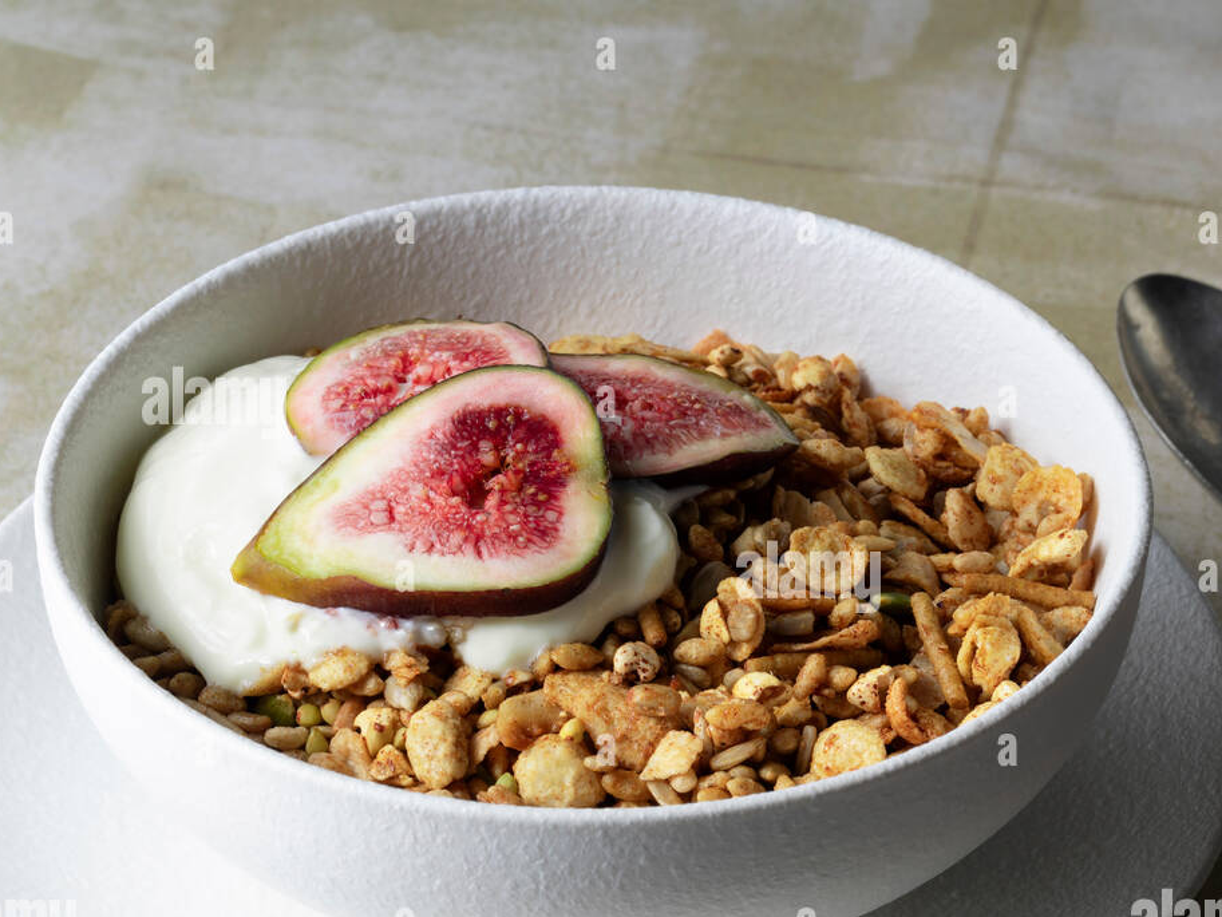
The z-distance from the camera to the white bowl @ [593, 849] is 38 centimetres.
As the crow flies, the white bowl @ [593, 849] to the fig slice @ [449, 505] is 6 centimetres.
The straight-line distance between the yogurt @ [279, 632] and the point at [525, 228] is 9 centimetres.
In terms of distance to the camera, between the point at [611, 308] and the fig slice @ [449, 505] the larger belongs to the point at [611, 308].
